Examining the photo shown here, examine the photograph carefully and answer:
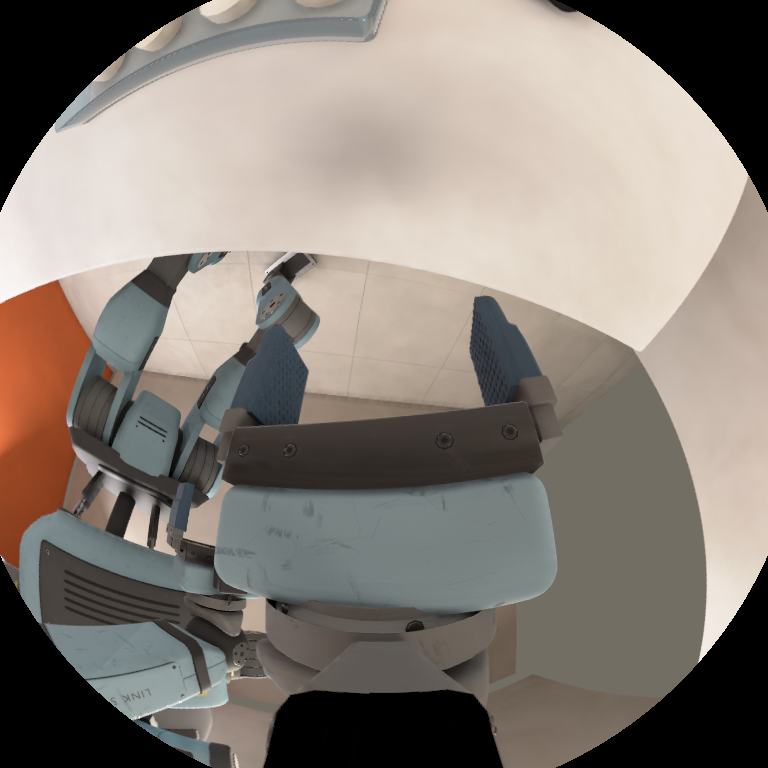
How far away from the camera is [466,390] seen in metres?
1.76

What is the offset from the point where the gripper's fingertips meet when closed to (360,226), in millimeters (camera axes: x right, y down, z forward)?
(-15, -90, 31)

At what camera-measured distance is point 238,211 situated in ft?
0.45

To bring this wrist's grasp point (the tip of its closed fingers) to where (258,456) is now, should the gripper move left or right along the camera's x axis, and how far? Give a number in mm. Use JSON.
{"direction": "left", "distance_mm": 36}

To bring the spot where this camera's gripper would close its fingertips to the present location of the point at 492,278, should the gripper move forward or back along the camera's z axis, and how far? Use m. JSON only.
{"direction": "forward", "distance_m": 0.064}

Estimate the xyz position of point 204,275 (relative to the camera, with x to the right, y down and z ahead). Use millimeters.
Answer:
(-891, -539, 958)

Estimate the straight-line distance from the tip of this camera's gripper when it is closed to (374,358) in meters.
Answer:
1.36

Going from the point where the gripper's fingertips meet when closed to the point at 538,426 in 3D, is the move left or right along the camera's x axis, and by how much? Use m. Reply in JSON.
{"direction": "right", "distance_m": 0.049}

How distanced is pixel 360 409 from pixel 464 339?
2.790 ft

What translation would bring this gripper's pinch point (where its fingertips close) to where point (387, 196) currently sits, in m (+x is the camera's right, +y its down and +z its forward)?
(0.004, -0.104, 0.012)

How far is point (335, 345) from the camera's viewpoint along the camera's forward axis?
1.40m

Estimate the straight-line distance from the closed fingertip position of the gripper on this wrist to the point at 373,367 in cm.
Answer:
142.6

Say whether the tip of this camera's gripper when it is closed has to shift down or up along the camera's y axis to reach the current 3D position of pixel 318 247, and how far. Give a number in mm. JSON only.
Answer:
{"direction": "up", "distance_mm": 81}

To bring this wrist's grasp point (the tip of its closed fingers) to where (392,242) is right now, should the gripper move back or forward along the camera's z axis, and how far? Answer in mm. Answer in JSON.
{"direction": "forward", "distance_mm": 42}

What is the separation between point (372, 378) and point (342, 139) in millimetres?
1538

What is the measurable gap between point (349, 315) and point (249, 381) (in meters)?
1.19

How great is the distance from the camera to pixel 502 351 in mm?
85

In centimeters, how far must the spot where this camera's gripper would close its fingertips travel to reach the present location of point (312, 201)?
11.5

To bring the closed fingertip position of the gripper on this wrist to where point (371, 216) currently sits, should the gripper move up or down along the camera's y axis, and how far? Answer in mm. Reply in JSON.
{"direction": "up", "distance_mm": 95}

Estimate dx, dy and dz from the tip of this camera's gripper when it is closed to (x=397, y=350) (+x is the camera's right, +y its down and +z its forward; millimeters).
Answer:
(79, -166, 1305)
